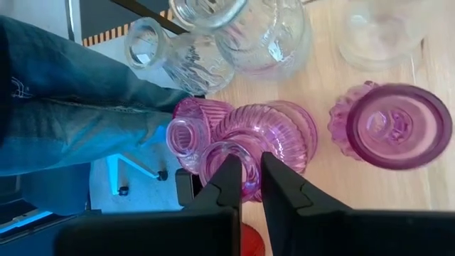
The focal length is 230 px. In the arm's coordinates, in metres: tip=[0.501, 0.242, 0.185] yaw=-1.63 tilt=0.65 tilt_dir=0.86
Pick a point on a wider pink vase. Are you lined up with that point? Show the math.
Wider pink vase: at (394, 126)
Spot straight below the gripper: (248, 166)
Error right in the image ≈ 0.059 m
Error up in the image ≈ 0.019 m
Image right, in the arm's axes = (cos(yaw), sin(yaw)) = (cos(-1.63), sin(-1.63)) = (-0.059, -0.998)
Image up, in the arm's axes = (-sin(yaw), cos(yaw)) = (0.998, -0.059)
Move = error right · image right + error up · image up = 0.059 · (-0.059, -0.998) + 0.019 · (0.998, -0.059) = (0.015, -0.060) m
New position = tip + move = (0.501, 0.242) + (0.015, -0.060) = (0.516, 0.182) m
Length of the move = √(0.015² + (-0.060)²) = 0.062 m
Lined up (within 0.02 m)? 0.062 ≥ 0.02, so no
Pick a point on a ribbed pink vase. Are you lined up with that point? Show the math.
Ribbed pink vase: at (264, 134)
Spot straight below the gripper: (248, 166)
Error right in the image ≈ 0.001 m
Error up in the image ≈ 0.015 m
Image right, in the arm's axes = (cos(yaw), sin(yaw)) = (cos(-1.63), sin(-1.63)) = (-0.059, -0.998)
Image up, in the arm's axes = (-sin(yaw), cos(yaw)) = (0.998, -0.059)
Move = error right · image right + error up · image up = 0.001 · (-0.059, -0.998) + 0.015 · (0.998, -0.059) = (0.015, -0.002) m
New position = tip + move = (0.501, 0.242) + (0.015, -0.002) = (0.516, 0.240) m
Length of the move = √(0.015² + (-0.002)²) = 0.015 m
Lined up (within 0.02 m)? 0.015 < 0.02, so yes
